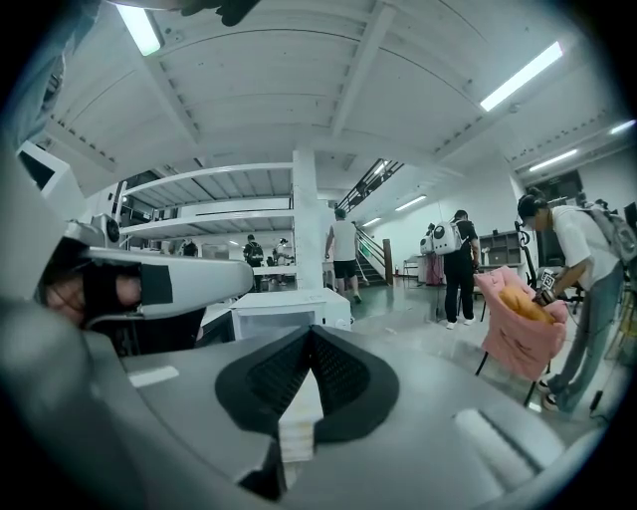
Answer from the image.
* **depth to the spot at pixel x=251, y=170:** 1.081m
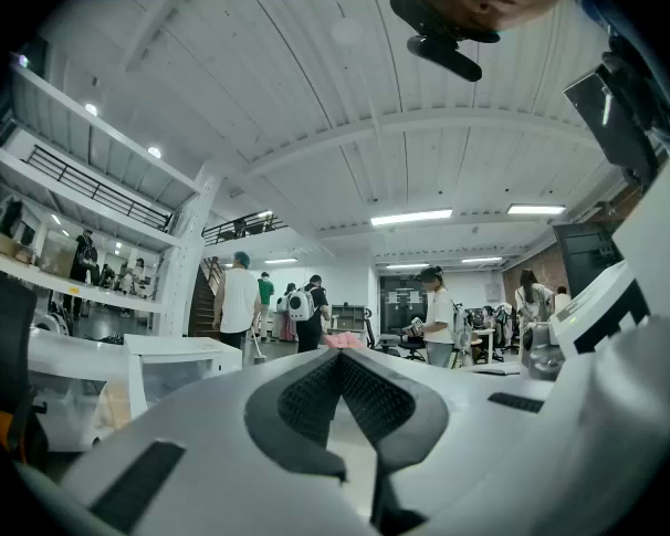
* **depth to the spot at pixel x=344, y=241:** 4.041m
